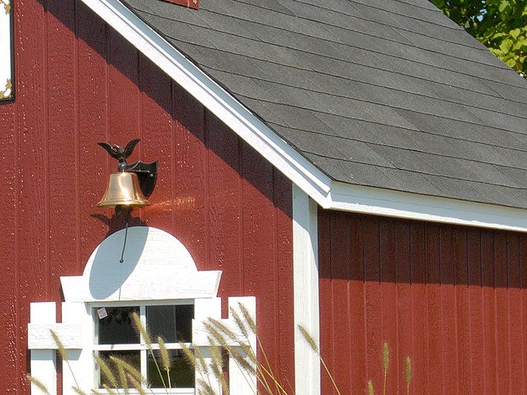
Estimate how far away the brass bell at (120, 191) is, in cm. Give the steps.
Edges: (99, 201), (148, 201)
Actual size ≈ 25.6 cm
Size in the image = 148 − 99 = 49 px
Focal length ≈ 1720 px
Distance = focal length × actual size / size in the image = 1720 × 25.6 / 49 = 898.6 cm
